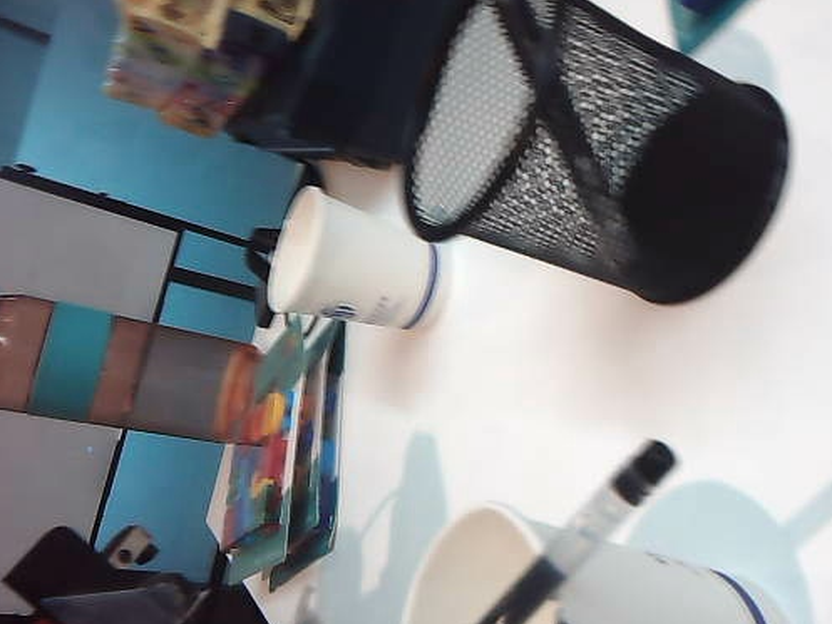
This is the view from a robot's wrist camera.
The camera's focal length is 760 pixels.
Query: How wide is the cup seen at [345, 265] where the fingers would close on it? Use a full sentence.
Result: To grasp the cup seen at [345, 265], the gripper must open about 2.2 inches.
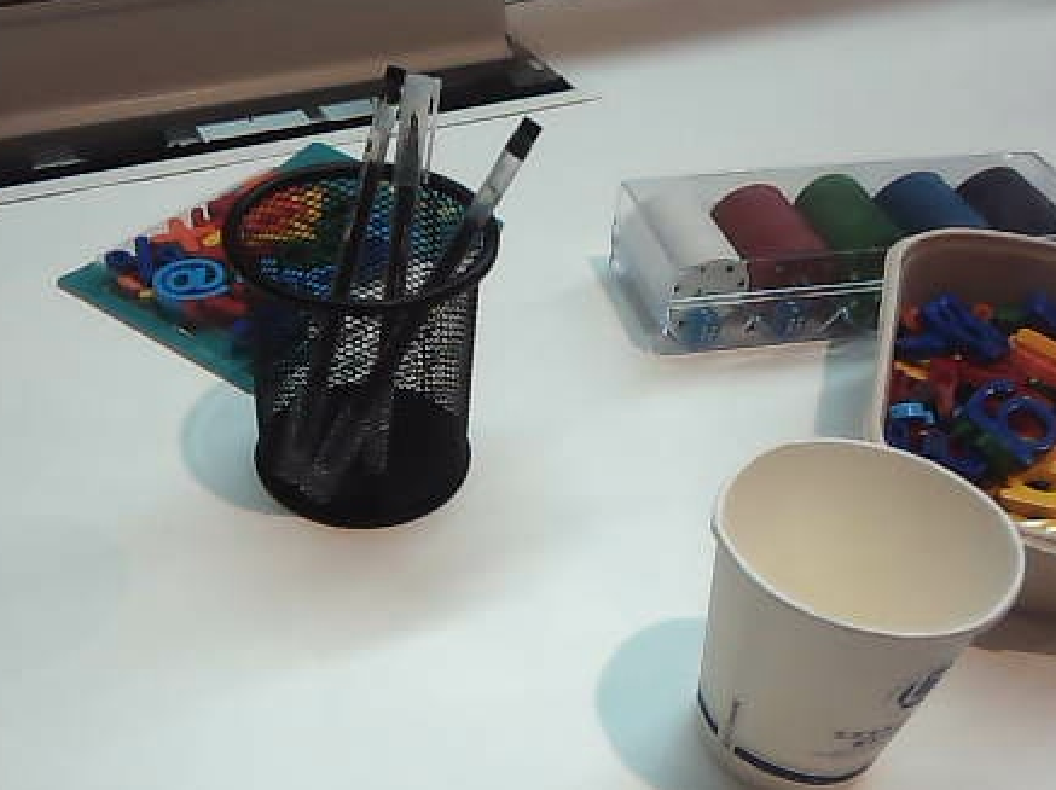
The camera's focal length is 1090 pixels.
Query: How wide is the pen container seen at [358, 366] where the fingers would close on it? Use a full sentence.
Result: To grasp the pen container seen at [358, 366], the gripper must open about 2.8 inches.
